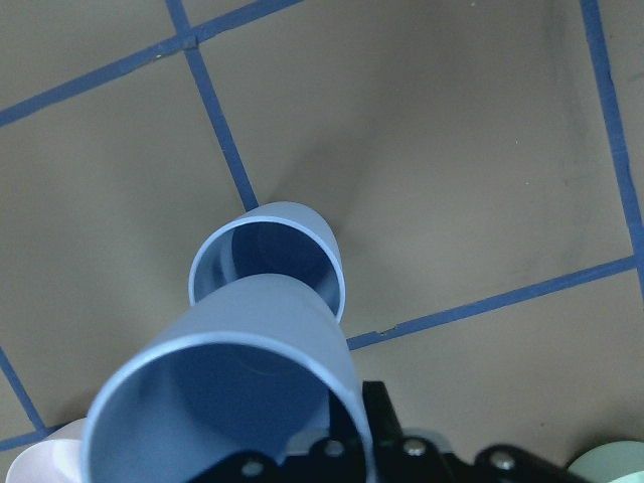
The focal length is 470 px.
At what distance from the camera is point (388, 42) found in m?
0.29

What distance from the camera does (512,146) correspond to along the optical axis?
305 mm

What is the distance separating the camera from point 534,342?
1.115 feet

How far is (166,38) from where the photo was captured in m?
0.30

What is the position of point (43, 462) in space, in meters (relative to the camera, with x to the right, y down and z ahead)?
(-0.212, 0.167, 0.353)

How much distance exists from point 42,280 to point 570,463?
430 millimetres

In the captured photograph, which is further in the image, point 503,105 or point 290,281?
point 503,105

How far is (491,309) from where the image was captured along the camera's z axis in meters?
0.34

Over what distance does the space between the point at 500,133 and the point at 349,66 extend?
0.11 meters

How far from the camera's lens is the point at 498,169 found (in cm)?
30.9

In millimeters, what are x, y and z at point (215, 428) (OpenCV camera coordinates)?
(-45, 78, 197)

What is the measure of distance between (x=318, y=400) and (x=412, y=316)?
0.504 feet

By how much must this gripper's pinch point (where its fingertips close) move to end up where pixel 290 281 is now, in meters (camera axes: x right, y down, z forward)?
(-0.028, -0.039, 0.068)

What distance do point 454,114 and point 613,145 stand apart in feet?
0.34

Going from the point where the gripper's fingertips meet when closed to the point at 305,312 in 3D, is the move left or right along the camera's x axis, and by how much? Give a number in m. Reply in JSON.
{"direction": "left", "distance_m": 0.019}

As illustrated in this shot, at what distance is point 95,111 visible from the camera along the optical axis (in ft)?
1.03

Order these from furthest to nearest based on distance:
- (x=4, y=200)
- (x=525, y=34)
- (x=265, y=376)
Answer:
(x=4, y=200) → (x=525, y=34) → (x=265, y=376)

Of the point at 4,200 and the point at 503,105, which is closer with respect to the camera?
the point at 503,105

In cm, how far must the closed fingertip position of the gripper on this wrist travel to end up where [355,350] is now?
19.2

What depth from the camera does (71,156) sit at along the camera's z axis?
1.065 ft

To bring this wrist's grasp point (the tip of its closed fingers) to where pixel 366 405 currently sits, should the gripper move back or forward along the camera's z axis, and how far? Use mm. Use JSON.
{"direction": "back", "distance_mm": 20}

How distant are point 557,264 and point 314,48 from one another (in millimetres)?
219

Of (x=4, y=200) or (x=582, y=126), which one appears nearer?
(x=582, y=126)

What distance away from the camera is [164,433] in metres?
0.18

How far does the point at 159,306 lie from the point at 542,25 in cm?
32.2

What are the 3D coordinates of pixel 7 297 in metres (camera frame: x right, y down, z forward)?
(-0.243, 0.042, 0.358)

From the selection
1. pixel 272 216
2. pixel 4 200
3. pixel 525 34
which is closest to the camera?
pixel 272 216
